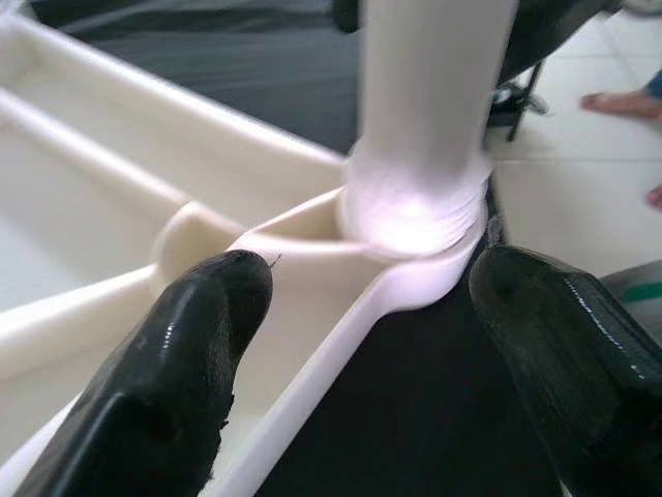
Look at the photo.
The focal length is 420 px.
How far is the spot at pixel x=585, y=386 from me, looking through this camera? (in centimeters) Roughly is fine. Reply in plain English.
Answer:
In camera coordinates, the spot at pixel x=585, y=386 has a depth of 6 cm.
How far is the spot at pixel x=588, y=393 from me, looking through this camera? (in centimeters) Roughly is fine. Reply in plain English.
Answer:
In camera coordinates, the spot at pixel x=588, y=393 has a depth of 6 cm.
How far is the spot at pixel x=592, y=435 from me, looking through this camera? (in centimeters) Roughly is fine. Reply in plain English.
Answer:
In camera coordinates, the spot at pixel x=592, y=435 has a depth of 6 cm.
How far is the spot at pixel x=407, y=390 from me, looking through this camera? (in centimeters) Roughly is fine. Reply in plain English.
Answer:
In camera coordinates, the spot at pixel x=407, y=390 has a depth of 16 cm.
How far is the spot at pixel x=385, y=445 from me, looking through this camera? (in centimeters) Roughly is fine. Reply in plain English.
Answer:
In camera coordinates, the spot at pixel x=385, y=445 has a depth of 15 cm.
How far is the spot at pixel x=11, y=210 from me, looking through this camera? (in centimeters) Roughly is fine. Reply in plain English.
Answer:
In camera coordinates, the spot at pixel x=11, y=210 has a depth of 19 cm.
